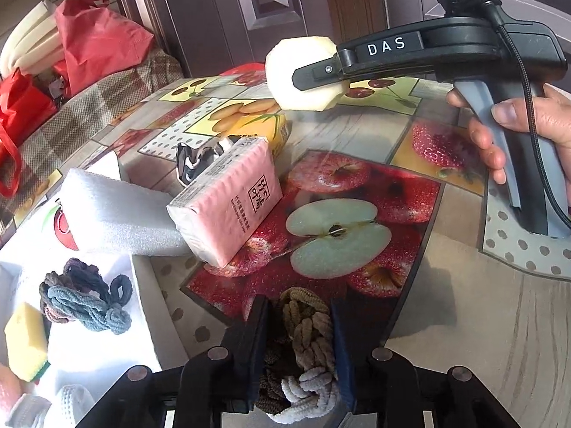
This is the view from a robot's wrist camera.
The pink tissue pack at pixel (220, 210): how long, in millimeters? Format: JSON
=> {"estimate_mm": 74}
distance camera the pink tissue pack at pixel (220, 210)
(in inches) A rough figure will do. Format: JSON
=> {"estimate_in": 6}
